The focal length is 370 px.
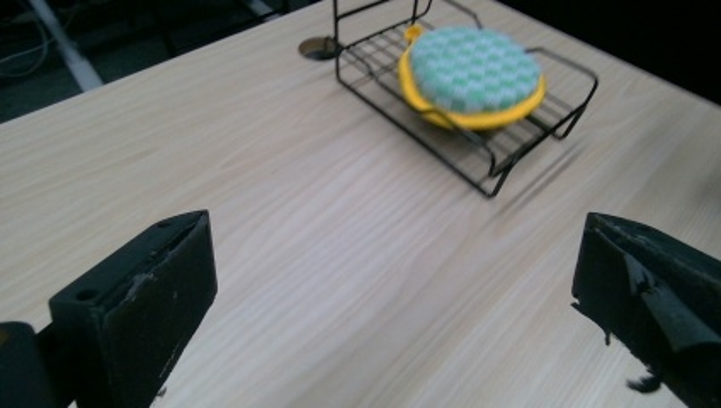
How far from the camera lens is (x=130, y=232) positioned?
0.265 meters

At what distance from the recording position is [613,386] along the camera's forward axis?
0.215m

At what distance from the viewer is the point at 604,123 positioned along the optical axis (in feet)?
1.153

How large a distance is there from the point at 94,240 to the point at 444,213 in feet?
0.835

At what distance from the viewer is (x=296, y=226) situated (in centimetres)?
27.1

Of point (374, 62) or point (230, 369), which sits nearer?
point (230, 369)

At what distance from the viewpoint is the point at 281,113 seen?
0.344 m

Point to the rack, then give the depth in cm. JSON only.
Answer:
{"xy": [510, 160], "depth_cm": 28.9}

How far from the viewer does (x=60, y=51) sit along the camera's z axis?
1.368 metres

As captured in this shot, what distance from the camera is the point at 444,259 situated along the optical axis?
10.23 inches

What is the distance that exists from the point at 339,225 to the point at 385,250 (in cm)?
3.9

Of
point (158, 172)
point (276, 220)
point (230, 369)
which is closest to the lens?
point (230, 369)

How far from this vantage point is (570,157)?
32.2 centimetres

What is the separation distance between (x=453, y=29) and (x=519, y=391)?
0.283 metres

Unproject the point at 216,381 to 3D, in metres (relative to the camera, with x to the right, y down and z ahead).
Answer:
(-0.082, 0.101, 0.209)

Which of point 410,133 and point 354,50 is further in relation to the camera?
point 354,50

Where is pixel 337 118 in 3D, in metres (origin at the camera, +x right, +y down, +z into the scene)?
(-0.021, -0.080, 0.342)

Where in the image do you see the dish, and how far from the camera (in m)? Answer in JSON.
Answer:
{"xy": [476, 121], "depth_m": 0.275}

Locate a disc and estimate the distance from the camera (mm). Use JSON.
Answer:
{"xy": [315, 46], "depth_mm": 410}
